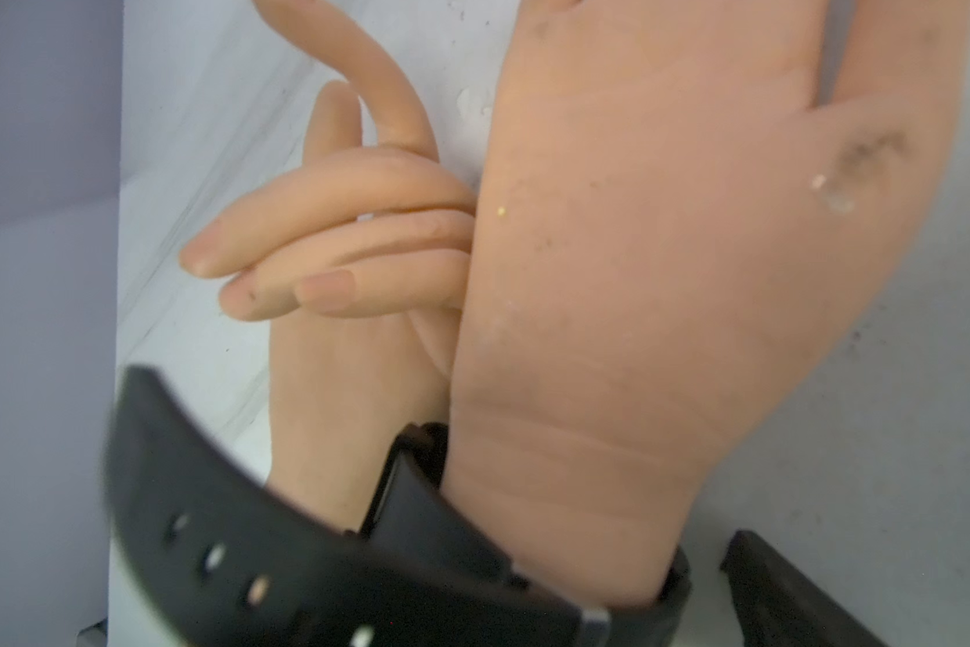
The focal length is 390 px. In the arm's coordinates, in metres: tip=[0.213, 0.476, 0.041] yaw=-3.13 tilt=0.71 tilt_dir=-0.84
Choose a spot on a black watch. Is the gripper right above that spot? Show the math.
Black watch: at (336, 596)
Spot straight below the gripper: (586, 518)
Error right in the image ≈ 0.004 m
Error up in the image ≈ 0.020 m (measured in the arm's xy plane; from this camera angle, the point appears below the landing spot)
Image right, in the arm's axes = (cos(yaw), sin(yaw)) = (cos(-3.13), sin(-3.13)) = (-1.000, -0.012)
Image up, in the arm's axes = (-sin(yaw), cos(yaw)) = (0.012, -1.000)
Move = error right × image right + error up × image up = 0.004 × (-1.000, -0.012) + 0.020 × (0.012, -1.000) = (-0.004, -0.020) m
New position = tip + move = (0.213, 0.476) + (-0.004, -0.020) = (0.209, 0.456) m
Length of the move = √((-0.004)² + (-0.020)²) = 0.02040 m
Lined up (within 0.02 m)? 0.02040 ≥ 0.02, so no
